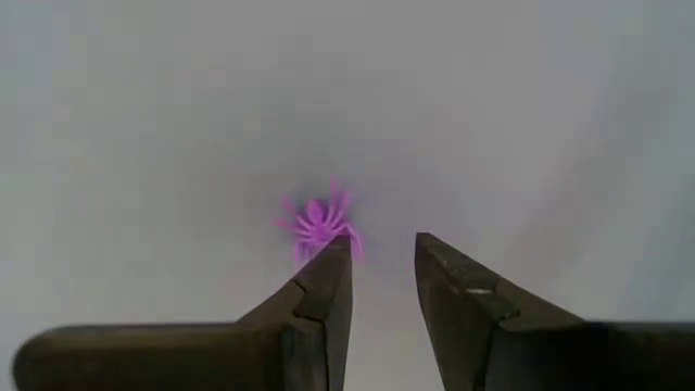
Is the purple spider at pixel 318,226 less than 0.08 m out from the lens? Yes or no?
no
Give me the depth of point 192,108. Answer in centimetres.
roughly 11.5 cm
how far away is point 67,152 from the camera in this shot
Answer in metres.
roughly 0.115 m
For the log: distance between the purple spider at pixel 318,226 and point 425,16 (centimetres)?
roughly 7.8 cm
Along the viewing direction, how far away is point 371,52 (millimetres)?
roughly 116 mm
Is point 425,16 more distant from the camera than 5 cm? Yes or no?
yes
